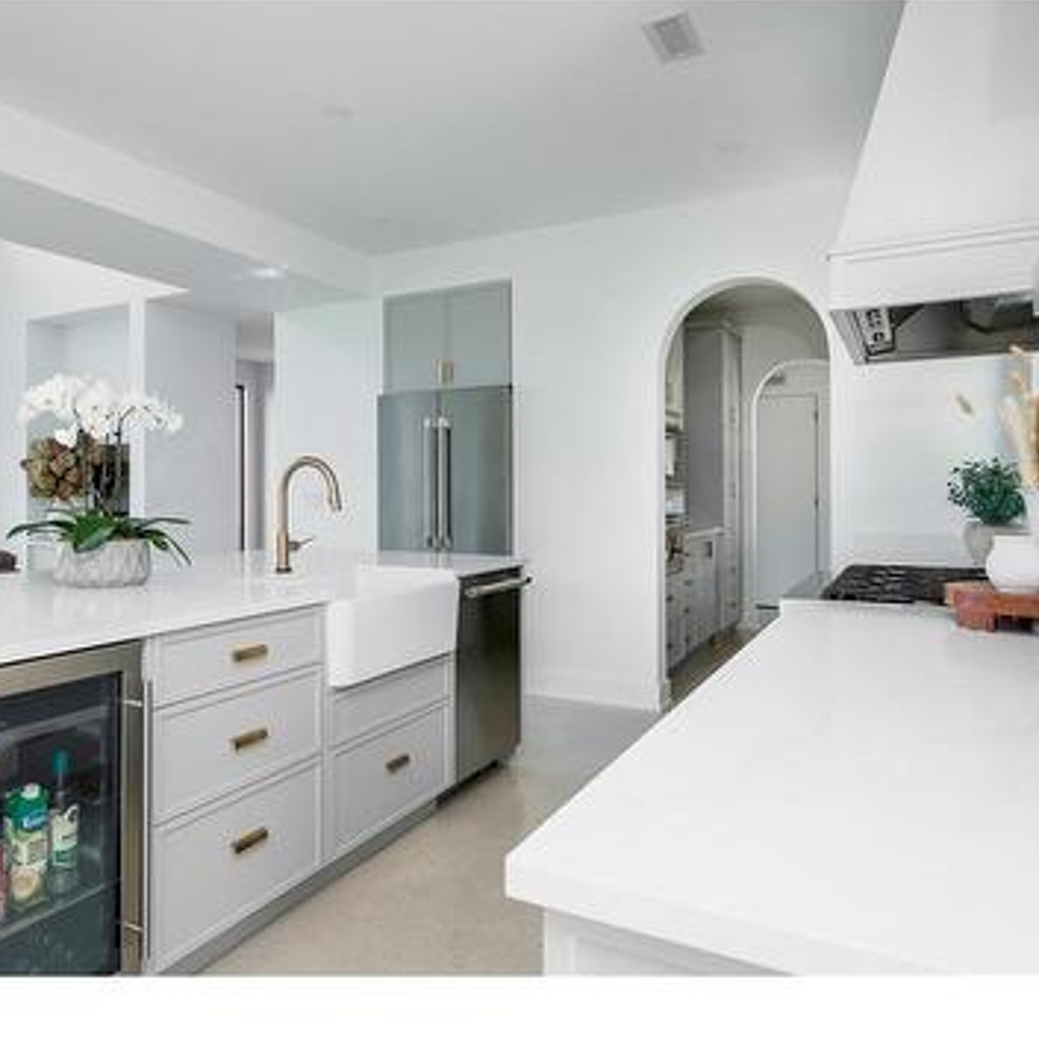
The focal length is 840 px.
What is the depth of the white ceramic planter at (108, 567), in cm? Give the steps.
Edges: (52, 570), (152, 561)
Actual size ≈ 26.6 cm
Size in the image = √((152 − 52)² + (570 − 561)²) = 100 px
Distance = focal length × actual size ÷ size in the image = 840 × 26.6 ÷ 100 = 223.4 cm
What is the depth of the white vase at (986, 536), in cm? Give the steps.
Edges: (963, 530), (1021, 530)
Actual size ≈ 17.8 cm
Size in the image = 1021 − 963 = 58 px
Distance = focal length × actual size ÷ size in the image = 840 × 17.8 ÷ 58 = 257.8 cm
